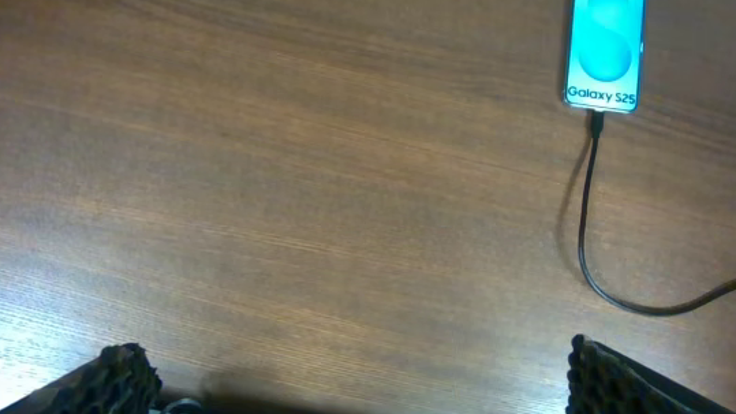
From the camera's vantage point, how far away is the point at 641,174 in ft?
1.363

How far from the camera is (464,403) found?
38.8 centimetres

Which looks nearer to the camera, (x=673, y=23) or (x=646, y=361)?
(x=646, y=361)

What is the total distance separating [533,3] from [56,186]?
0.458 meters

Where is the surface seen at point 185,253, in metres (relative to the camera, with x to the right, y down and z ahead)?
(-0.156, 0.040, 0.376)

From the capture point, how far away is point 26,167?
371mm

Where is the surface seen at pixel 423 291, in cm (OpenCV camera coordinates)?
(4.9, 7.5, 39.1)

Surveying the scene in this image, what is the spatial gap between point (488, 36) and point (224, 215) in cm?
29.0

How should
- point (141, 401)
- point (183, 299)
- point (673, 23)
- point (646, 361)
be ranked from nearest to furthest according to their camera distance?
point (141, 401) → point (183, 299) → point (646, 361) → point (673, 23)

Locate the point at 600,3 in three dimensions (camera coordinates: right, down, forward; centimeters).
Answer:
(21.9, -19.2, 41.6)

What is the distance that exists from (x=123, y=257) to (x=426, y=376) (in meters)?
0.279

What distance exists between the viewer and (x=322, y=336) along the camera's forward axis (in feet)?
1.251

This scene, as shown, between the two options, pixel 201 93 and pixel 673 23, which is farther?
pixel 673 23

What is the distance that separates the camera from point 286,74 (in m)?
0.395

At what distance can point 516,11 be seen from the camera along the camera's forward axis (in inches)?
16.43

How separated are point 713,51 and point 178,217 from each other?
0.528 meters

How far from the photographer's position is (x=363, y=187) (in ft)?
1.289

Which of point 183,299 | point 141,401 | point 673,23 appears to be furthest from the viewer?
point 673,23

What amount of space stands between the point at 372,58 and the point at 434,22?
0.225 feet

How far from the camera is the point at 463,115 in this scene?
0.405 metres

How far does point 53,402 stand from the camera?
0.068 m

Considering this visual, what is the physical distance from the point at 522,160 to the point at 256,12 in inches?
10.84

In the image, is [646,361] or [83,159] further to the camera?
[646,361]
